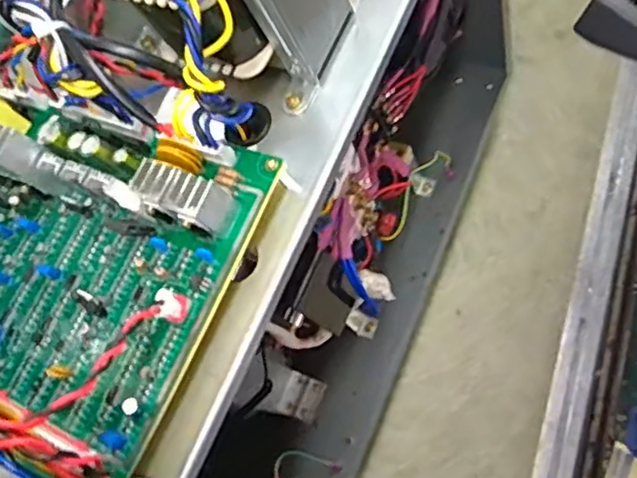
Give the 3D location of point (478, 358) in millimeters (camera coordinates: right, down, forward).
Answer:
(175, 128, 641)

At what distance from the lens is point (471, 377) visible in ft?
2.085

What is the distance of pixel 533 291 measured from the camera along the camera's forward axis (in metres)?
0.658

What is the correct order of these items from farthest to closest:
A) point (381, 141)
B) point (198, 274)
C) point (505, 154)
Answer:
point (505, 154) → point (381, 141) → point (198, 274)

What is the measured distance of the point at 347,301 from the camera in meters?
0.504

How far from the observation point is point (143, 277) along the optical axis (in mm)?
312

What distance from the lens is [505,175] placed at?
678 millimetres

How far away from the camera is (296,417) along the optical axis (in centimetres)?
57.8

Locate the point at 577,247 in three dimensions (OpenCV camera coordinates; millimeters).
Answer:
(297, 9, 664)

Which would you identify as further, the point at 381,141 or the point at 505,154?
the point at 505,154

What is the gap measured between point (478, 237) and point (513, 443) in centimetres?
22.0

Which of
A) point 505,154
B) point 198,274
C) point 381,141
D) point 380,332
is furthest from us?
point 505,154

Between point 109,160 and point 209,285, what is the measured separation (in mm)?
92

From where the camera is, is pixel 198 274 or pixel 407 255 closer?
pixel 198 274

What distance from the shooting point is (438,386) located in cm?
63.4

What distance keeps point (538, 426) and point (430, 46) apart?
405mm

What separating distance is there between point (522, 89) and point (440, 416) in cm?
39.3

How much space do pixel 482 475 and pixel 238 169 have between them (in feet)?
1.497

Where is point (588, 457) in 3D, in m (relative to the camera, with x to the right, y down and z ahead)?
(0.280, 0.225, 0.609)

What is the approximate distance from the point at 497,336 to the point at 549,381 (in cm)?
7.1

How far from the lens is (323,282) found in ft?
1.597

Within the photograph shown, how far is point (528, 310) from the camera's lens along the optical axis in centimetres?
65.4

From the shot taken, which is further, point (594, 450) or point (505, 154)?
point (505, 154)
